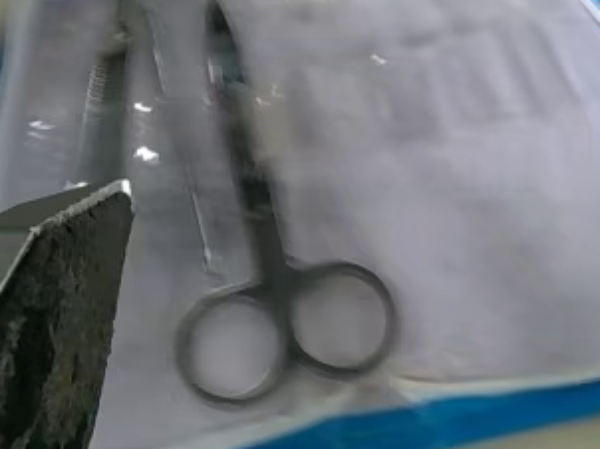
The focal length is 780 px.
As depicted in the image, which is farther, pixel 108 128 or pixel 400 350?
pixel 108 128

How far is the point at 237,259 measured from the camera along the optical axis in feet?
0.587

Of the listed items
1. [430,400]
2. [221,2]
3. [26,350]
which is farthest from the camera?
[221,2]

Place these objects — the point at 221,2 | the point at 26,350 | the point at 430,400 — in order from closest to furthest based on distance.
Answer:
the point at 26,350 < the point at 430,400 < the point at 221,2

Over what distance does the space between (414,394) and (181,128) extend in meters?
0.095

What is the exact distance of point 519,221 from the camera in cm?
18.1

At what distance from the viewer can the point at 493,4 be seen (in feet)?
0.761

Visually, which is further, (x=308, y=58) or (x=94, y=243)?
(x=308, y=58)

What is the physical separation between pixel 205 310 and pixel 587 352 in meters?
0.080

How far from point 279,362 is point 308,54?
101 millimetres

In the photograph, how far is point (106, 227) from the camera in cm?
9.3

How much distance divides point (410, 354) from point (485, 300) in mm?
21

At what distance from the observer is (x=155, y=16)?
9.44 inches

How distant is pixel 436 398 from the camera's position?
155 mm

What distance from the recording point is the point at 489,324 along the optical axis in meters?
0.165

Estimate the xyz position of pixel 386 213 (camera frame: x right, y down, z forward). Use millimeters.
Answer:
(21, -3, 185)

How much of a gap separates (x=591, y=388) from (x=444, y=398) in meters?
0.029

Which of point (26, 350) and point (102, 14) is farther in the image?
point (102, 14)

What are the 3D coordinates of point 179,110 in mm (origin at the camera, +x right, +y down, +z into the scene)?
(-33, -31, 212)

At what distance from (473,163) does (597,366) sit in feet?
0.196

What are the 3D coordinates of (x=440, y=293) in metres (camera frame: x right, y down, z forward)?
(0.031, 0.015, 0.171)

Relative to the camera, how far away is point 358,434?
15.1 centimetres

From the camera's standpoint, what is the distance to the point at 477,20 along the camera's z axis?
229 mm
